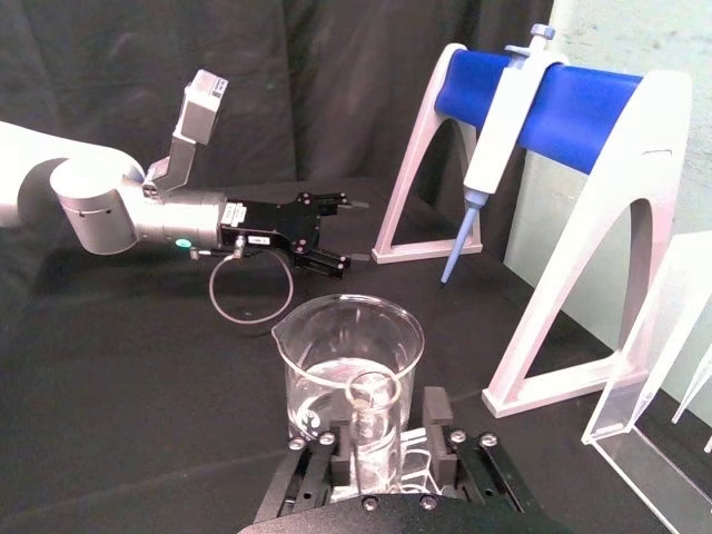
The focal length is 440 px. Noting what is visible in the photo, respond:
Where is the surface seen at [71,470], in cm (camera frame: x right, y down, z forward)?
(-21.2, 15.1, 32.4)

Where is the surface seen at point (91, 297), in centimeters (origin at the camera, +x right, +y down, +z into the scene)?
(-30.8, 3.5, 50.9)

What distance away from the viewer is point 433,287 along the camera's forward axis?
0.566 metres

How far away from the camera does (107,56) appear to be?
69.4cm

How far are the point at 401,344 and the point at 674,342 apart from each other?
18.6cm

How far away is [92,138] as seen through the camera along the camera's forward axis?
0.746m

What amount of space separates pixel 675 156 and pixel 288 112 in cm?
65.4

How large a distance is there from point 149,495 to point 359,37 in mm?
756

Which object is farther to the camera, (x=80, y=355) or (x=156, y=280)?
(x=156, y=280)

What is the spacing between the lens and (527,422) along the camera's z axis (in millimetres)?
383

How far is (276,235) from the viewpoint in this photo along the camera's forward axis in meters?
0.431

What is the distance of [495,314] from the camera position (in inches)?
20.47

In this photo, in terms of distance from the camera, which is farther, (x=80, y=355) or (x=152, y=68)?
(x=152, y=68)

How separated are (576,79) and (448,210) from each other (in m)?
0.700

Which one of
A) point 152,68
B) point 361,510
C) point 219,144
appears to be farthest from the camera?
point 219,144

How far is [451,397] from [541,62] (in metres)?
0.299

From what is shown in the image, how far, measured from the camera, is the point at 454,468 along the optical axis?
13.7cm

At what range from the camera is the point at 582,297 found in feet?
2.851

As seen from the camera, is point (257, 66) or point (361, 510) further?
point (257, 66)

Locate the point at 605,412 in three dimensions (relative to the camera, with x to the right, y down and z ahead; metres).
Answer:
(0.199, 0.115, 0.346)

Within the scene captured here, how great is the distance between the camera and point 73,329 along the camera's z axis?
0.459m

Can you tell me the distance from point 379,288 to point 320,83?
0.447m

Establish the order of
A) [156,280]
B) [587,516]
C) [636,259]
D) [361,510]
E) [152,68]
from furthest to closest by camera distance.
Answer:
[152,68] > [156,280] > [636,259] > [587,516] > [361,510]
